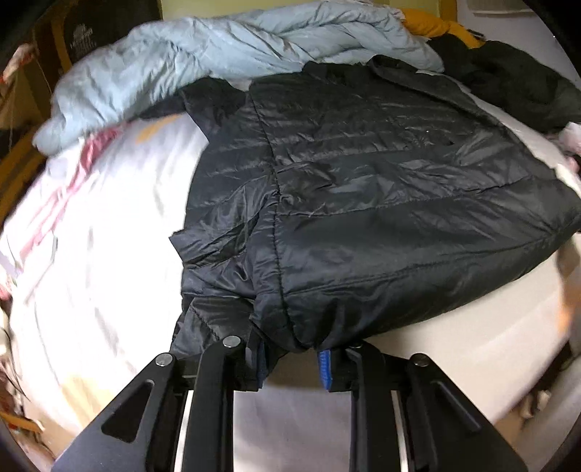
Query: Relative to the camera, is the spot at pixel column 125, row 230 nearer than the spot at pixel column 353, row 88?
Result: Yes
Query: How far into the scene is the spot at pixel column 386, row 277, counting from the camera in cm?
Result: In this image, the depth of the spot at pixel column 386, row 277 is roughly 9 centimetres.
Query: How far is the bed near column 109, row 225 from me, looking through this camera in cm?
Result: Relative to the camera, the bed near column 109, row 225 sits at a depth of 22 centimetres.
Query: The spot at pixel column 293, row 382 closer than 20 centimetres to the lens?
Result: Yes
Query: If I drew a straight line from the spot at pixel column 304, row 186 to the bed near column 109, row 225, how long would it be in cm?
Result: The distance from the spot at pixel column 304, row 186 to the bed near column 109, row 225 is 26 centimetres.
